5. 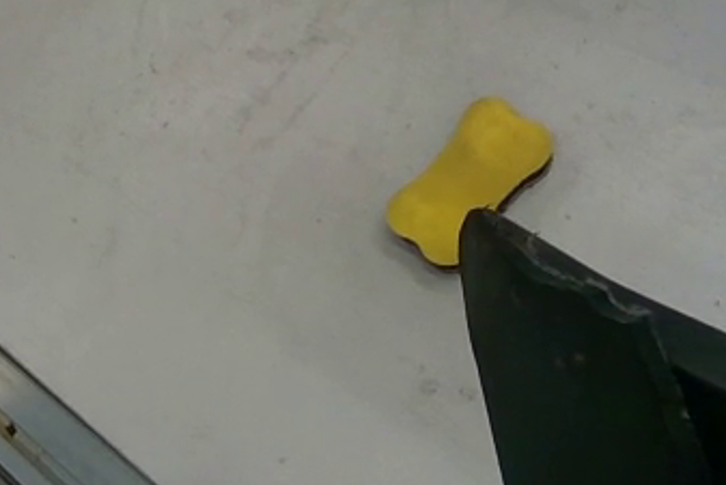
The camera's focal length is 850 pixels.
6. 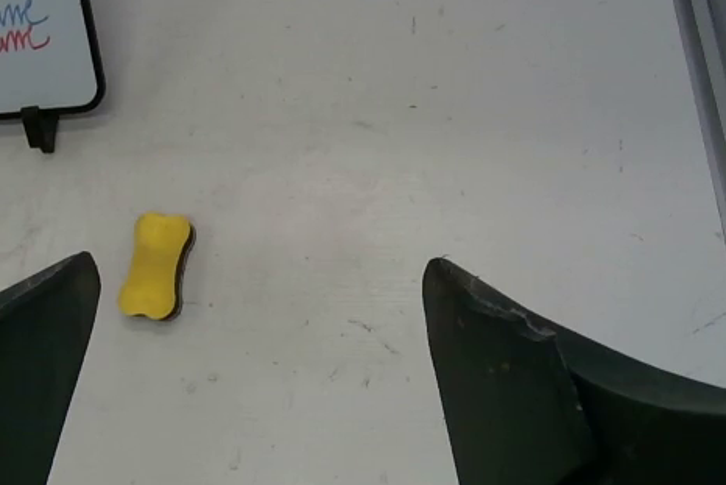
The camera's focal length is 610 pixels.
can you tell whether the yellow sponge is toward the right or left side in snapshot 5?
right

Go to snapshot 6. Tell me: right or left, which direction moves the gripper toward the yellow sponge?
left

